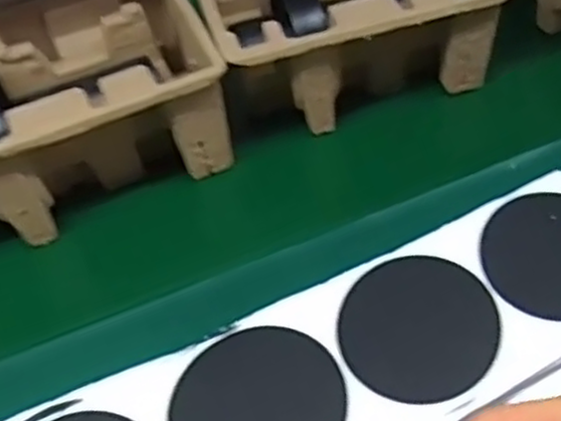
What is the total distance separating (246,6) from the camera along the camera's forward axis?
0.620 m

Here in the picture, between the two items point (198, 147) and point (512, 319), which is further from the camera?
point (198, 147)

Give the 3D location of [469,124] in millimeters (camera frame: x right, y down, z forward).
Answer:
(177, -80, 665)

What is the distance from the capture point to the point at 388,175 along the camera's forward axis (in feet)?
2.218

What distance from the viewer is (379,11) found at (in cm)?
53.9

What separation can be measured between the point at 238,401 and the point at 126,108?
21.3cm

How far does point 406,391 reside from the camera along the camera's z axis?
15.76 inches

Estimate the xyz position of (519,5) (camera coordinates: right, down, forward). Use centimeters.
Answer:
(21.4, -18.4, 62.9)

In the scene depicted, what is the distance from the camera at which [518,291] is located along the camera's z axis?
0.423 m

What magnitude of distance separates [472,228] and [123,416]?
0.231 metres

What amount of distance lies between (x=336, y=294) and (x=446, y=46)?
253 mm

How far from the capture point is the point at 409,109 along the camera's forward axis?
65.1cm

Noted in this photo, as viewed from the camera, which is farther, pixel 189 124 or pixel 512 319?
pixel 189 124

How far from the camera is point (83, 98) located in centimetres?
51.6

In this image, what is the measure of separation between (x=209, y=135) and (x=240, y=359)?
196 millimetres

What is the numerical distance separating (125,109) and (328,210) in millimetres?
236

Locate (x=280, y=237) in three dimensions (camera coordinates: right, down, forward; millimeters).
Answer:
(3, 25, 697)

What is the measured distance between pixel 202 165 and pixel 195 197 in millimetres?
74

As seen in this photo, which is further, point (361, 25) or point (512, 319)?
point (361, 25)

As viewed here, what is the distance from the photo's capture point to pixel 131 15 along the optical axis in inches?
22.48

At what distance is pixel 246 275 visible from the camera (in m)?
0.539
